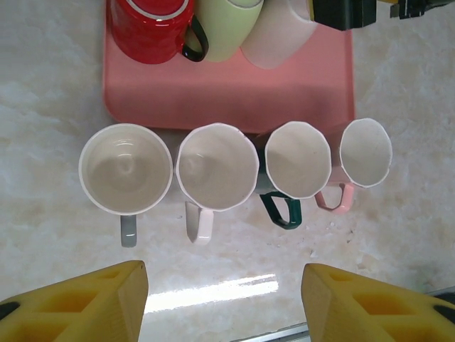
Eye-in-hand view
Express the grey handle's location in a fingertip-centered frame whose axes match the camera (x right, y down, z forward). Units: inches.
=> -3.5, 0.8, 6.5
